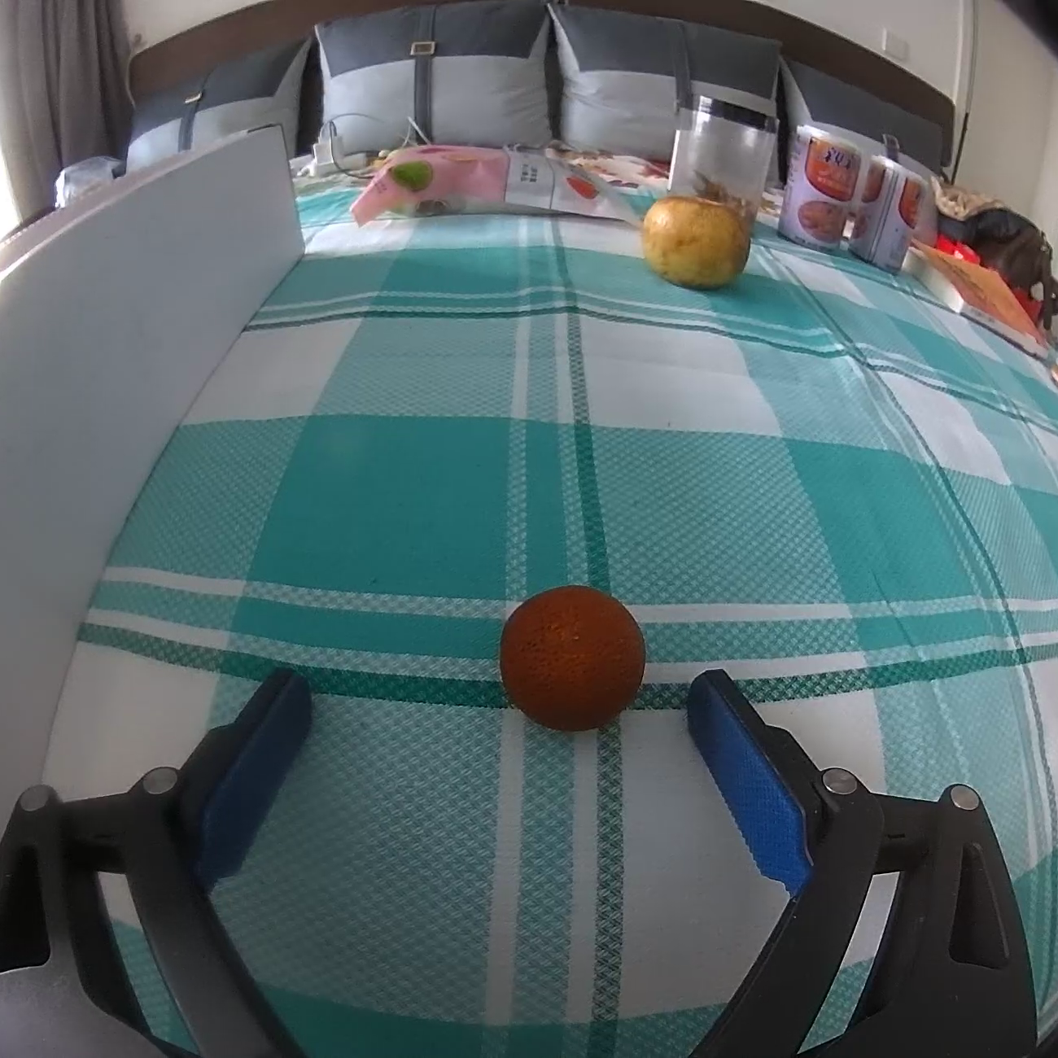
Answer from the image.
Question: The small orange fruit near <571, 657> is how far from the camera (mm)? Just the number.
Answer: 96

Question: Is the small orange fruit near <571, 657>'s width under 70 millimetres? Reply YES or NO.
Answer: YES

Question: Depth to the larger yellow-green fruit near <697, 242>, please. In mm, please. Just the number.
Answer: 221

Question: In three-dimensional space, how far apart are the small orange fruit near <571, 657> and the green plaid cloth near <421, 489> (mm)? Just the number.
Answer: 78

